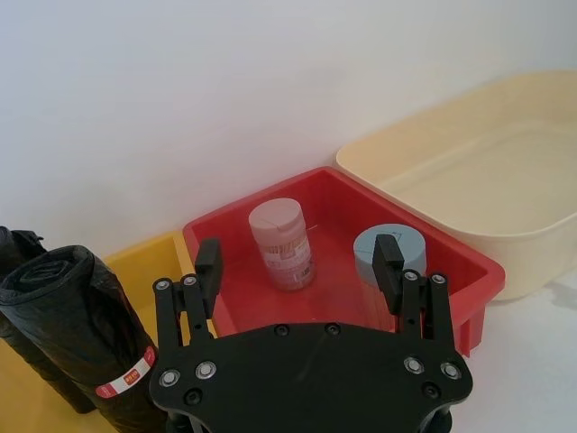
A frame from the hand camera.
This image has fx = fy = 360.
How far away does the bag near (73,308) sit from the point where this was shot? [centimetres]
I'd say 16.7 cm.
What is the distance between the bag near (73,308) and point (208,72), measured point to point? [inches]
Around 10.3 in, point to point.
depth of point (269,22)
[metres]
Somewhere near 0.357 m.
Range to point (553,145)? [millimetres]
Point (553,145) sits about 479 mm away.
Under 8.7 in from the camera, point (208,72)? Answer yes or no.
No.
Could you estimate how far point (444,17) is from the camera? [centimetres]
Around 44.1 cm.
